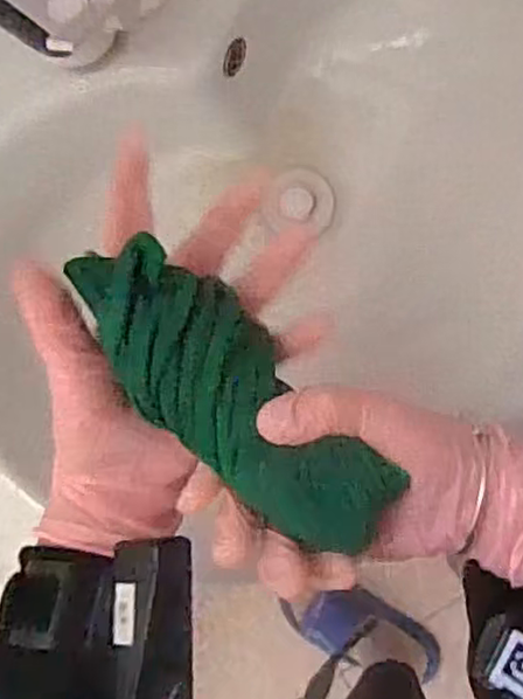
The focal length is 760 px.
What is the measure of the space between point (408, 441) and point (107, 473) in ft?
0.46

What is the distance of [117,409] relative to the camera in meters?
0.37

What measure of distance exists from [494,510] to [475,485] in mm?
16

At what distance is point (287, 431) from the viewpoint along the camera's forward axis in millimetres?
327

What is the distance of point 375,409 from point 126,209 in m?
0.15

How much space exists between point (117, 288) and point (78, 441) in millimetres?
79

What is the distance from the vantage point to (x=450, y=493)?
349 millimetres

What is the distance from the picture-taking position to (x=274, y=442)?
1.077 feet

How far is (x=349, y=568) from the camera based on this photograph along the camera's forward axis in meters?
0.34

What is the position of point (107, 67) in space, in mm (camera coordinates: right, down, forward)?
(-106, -195, 522)

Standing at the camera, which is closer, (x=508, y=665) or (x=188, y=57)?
(x=508, y=665)

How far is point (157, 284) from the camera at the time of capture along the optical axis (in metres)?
0.33

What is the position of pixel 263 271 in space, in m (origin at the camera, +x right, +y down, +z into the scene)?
(0.001, -0.039, 0.378)

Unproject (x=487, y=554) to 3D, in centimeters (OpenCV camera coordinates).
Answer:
(10.6, 9.5, 35.8)

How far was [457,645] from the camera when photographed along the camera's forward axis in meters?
0.37

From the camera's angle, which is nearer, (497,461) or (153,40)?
(497,461)

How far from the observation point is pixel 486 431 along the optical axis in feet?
1.19

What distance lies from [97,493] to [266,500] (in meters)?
0.08

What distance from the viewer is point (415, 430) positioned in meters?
0.34

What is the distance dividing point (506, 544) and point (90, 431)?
198 millimetres
